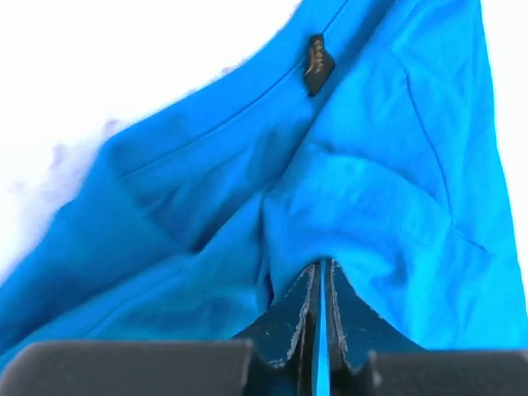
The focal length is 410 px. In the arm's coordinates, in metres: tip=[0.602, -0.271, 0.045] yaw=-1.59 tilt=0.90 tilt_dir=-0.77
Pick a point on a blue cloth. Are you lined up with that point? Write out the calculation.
Blue cloth: at (256, 178)
Where the gripper would land if lowered vertically: (290, 255)
Gap right in the picture ≈ -0.015 m
Gap up in the picture ≈ 0.033 m
Picture right, in the arm's axes = (cos(yaw), sin(yaw)) = (cos(-1.59), sin(-1.59)) = (-0.019, -1.000)
Picture up, in the arm's axes = (-sin(yaw), cos(yaw)) = (1.000, -0.019)
Move = gap right × picture right + gap up × picture up = -0.015 × (-0.019, -1.000) + 0.033 × (1.000, -0.019) = (0.033, 0.014) m
Target = tip + move = (0.602, -0.271) + (0.033, 0.014) = (0.635, -0.257) m
Length of the move = √(0.033² + 0.014²) = 0.036 m
Lined up (within 0.02 m)? 0.036 ≥ 0.02, so no
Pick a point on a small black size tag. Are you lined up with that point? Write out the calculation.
Small black size tag: at (321, 65)
Where the gripper would land if lowered vertically: (290, 255)
Gap right in the picture ≈ 0.013 m
Gap up in the picture ≈ 0.072 m
Picture right, in the arm's axes = (cos(yaw), sin(yaw)) = (cos(-1.59), sin(-1.59)) = (-0.019, -1.000)
Picture up, in the arm's axes = (-sin(yaw), cos(yaw)) = (1.000, -0.019)
Move = gap right × picture right + gap up × picture up = 0.013 × (-0.019, -1.000) + 0.072 × (1.000, -0.019) = (0.072, -0.014) m
Target = tip + move = (0.602, -0.271) + (0.072, -0.014) = (0.674, -0.285) m
Length of the move = √(0.072² + (-0.014)²) = 0.073 m
Lined up (within 0.02 m)? 0.073 ≥ 0.02, so no
